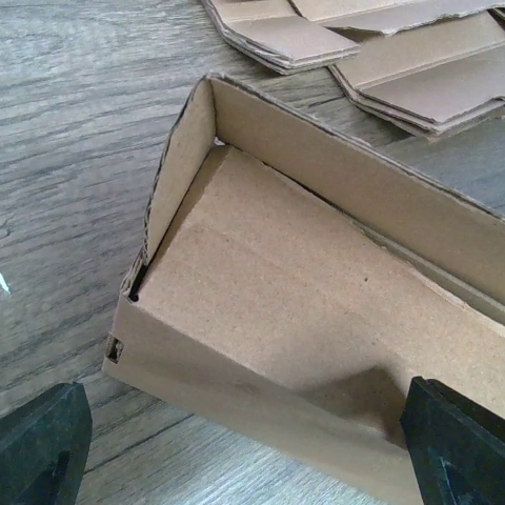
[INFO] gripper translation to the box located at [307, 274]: Right by 1.5 cm, up by 2.5 cm, forward by 1.9 cm
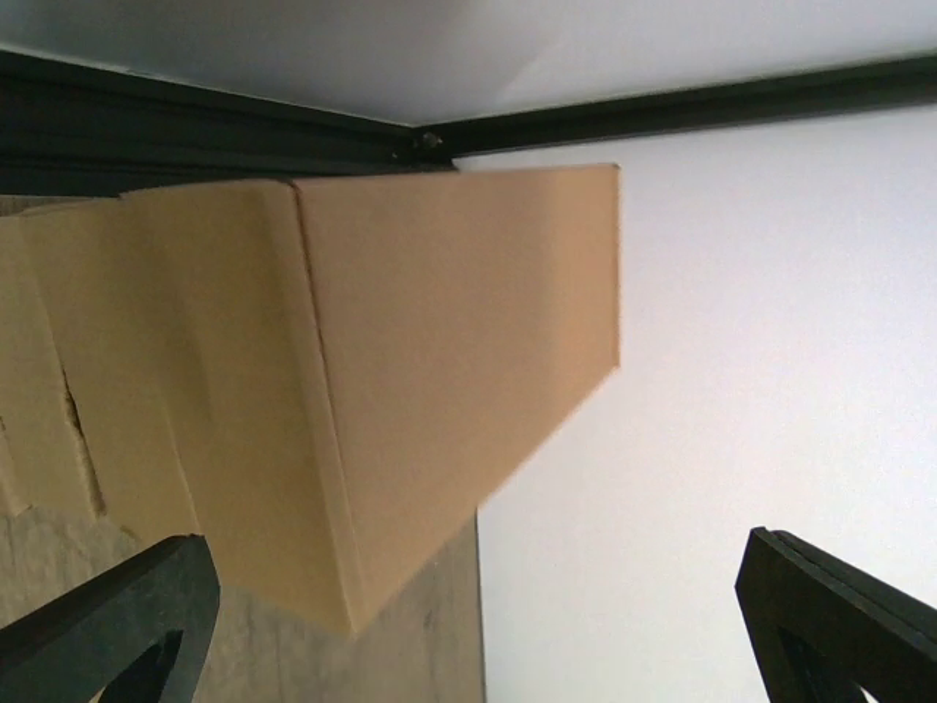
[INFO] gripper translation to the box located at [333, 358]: Left by 2.7 cm, up by 2.6 cm, forward by 2.6 cm
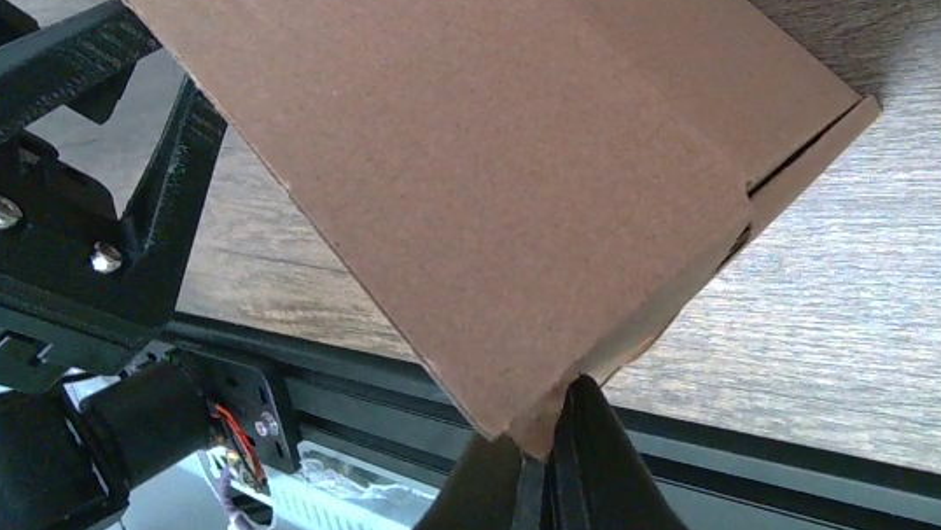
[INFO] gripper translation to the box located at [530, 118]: Left by 0.3 cm, up by 3.7 cm, forward by 2.0 cm
